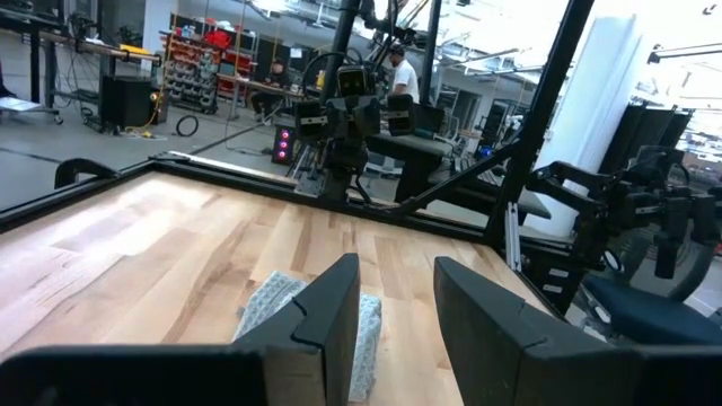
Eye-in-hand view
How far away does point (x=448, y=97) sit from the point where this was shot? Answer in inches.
~145.3 in
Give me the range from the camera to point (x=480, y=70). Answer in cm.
~367.2 cm
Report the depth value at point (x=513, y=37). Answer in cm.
~354.1 cm
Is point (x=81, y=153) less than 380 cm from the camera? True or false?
True
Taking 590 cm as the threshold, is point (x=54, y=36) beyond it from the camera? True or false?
False
